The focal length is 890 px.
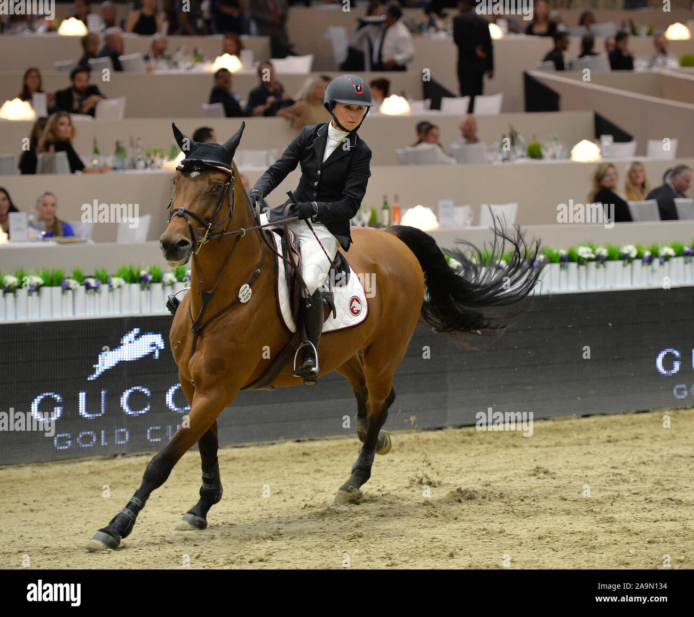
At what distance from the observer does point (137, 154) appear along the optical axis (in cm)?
1143

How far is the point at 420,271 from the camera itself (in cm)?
662

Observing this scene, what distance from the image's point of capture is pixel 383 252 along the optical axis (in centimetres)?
624

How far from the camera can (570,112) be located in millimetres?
14945

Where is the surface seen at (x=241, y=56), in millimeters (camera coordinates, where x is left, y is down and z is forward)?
(1931, -4620, 16234)

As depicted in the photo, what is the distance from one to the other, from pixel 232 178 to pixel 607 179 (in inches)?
300

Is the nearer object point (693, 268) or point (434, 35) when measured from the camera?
point (693, 268)

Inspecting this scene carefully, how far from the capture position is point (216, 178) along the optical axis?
445cm

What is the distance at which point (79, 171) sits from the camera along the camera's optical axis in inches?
435

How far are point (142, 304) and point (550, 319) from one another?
3.81 meters

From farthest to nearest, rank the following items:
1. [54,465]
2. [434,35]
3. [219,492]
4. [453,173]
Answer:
[434,35] > [453,173] > [54,465] > [219,492]

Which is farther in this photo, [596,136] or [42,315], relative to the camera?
[596,136]

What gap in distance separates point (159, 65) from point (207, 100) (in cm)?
122

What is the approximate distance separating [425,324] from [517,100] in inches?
453

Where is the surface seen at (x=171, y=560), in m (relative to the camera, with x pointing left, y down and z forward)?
(0.90, 1.29, 4.55)

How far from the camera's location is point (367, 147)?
17.8 ft

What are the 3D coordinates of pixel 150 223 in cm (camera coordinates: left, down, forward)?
(241, -105, 1088)

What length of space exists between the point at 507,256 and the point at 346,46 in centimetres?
1051

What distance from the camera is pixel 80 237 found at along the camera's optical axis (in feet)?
32.0

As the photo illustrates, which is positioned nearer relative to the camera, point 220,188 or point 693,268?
point 220,188

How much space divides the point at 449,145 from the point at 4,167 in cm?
653

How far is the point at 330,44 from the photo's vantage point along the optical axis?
18.5 m
